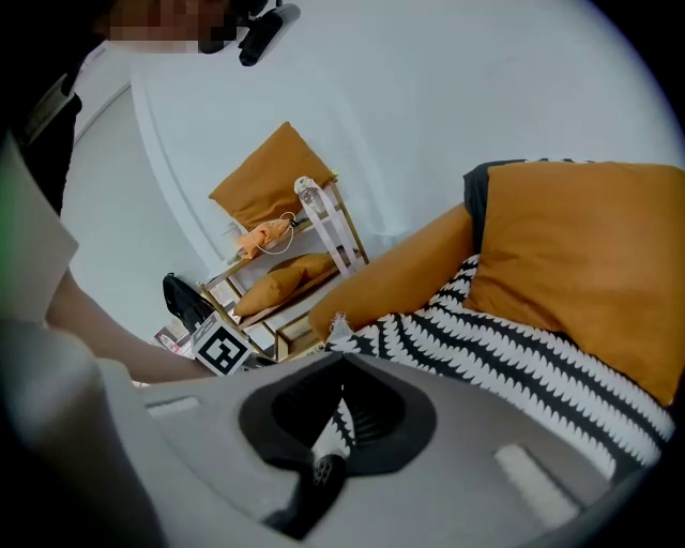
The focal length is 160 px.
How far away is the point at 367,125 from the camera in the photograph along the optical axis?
0.669 metres

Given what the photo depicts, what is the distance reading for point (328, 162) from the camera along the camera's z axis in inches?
33.42

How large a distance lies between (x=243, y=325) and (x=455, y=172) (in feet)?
3.501

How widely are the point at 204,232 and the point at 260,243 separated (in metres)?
0.510

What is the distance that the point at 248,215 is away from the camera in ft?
2.309

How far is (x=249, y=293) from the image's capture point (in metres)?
0.625

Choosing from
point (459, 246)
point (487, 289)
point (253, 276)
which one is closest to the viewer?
point (487, 289)

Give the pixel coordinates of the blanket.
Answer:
(515, 354)

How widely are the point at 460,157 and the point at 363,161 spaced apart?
1.875 feet

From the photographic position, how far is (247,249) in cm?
53.3

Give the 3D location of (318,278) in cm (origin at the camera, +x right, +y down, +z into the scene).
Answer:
(-10.7, 3.0, 68.0)

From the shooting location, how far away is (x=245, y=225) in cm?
71.7

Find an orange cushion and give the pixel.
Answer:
(578, 245)

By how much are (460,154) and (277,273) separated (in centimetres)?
81.1

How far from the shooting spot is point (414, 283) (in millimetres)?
374

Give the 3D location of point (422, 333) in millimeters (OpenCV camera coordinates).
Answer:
(172, 134, 319)

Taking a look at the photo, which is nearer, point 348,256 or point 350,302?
point 350,302

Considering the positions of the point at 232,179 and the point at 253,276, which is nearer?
the point at 232,179

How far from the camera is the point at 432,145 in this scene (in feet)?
1.592
